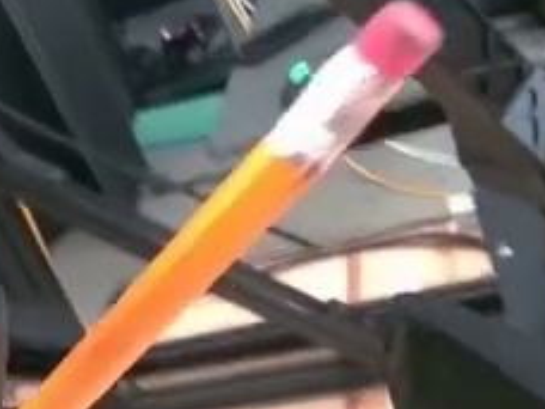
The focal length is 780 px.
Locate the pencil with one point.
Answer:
(175, 264)

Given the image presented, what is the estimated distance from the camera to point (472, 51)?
39.4 cm

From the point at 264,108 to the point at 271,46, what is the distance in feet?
0.569

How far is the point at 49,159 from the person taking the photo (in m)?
0.512

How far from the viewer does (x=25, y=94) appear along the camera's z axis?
2.590 m

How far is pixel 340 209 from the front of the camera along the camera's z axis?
760mm

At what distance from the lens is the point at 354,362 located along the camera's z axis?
536 mm

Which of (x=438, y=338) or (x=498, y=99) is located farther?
(x=498, y=99)

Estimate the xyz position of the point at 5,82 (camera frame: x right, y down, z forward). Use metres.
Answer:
(-0.897, -0.412, 2.513)

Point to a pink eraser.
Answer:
(397, 37)

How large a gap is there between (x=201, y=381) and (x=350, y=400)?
4.36 inches

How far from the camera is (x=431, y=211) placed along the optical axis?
27.56 inches

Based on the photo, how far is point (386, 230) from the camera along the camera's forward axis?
2.286 ft

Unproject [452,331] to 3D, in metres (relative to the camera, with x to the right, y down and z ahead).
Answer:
(0.020, 0.014, 0.094)

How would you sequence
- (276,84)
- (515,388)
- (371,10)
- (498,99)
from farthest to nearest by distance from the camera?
(276,84) → (498,99) → (371,10) → (515,388)

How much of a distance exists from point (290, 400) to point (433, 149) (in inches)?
13.44

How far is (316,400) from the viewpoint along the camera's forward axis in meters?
0.540

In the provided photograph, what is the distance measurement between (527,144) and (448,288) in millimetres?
168

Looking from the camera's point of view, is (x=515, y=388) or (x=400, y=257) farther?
(x=400, y=257)
